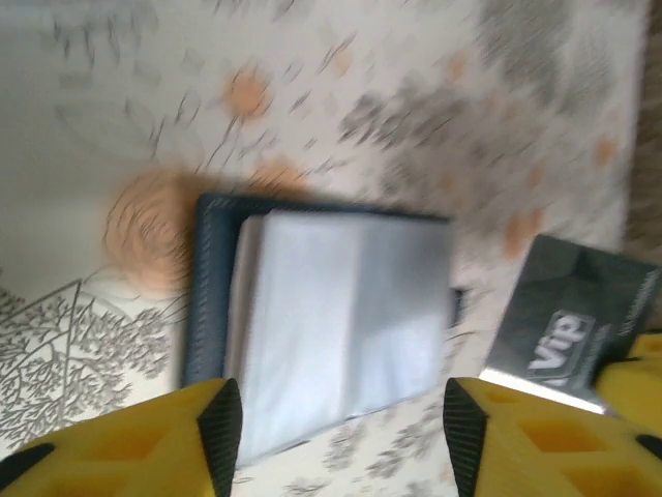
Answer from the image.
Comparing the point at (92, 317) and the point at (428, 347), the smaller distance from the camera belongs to the point at (92, 317).
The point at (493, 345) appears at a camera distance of 16.6 centimetres.
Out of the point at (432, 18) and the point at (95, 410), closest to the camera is the point at (95, 410).
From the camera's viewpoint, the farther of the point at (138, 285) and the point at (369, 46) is the point at (369, 46).
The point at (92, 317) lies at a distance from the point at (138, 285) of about 1.5 centimetres.
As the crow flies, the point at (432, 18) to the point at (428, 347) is 17.5 centimetres.
